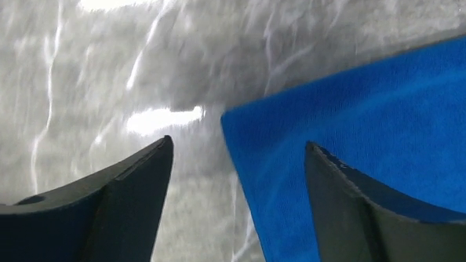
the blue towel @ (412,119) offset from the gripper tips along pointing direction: 3.8 cm
